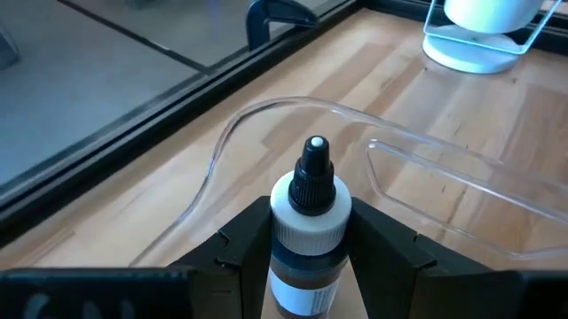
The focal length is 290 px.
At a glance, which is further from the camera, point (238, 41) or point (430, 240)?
point (238, 41)

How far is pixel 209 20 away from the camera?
262.9 cm

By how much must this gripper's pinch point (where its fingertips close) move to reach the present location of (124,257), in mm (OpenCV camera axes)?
(-116, 43, 78)

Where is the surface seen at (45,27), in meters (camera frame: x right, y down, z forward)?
(-2.157, -1.220, 2.554)

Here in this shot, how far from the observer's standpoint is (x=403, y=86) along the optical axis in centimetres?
31.2

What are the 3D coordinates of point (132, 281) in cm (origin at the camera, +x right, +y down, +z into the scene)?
(-1.8, 1.4, 3.4)

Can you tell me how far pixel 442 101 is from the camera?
0.956 ft

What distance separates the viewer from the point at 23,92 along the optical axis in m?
1.88

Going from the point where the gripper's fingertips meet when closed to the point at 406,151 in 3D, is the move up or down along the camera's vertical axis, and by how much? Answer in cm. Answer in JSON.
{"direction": "up", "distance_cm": 2.9}

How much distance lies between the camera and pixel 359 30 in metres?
0.41

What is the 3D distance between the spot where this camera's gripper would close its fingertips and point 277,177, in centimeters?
12.3

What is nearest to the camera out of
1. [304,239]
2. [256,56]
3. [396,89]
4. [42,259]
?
[304,239]

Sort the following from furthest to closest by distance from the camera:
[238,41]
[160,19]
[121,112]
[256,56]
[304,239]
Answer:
[160,19] → [238,41] → [121,112] → [256,56] → [304,239]

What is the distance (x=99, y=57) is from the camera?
2.19 m

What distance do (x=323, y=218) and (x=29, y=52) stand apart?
3078mm

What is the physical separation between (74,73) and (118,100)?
564 mm

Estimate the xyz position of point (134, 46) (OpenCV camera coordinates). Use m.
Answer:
(-1.226, -0.941, 2.306)

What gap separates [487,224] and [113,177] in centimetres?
28.6

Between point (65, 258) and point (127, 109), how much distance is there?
5.915 ft

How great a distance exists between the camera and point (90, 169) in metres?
0.22

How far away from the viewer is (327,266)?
0.323ft

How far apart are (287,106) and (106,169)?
0.17m

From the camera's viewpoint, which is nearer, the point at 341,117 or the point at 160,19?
the point at 341,117

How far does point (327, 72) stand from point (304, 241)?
0.28 m

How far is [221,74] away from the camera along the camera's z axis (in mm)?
306

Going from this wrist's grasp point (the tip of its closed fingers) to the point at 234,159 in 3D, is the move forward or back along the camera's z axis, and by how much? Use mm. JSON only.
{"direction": "forward", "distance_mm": 136}

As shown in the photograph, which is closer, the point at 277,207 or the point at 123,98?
the point at 277,207
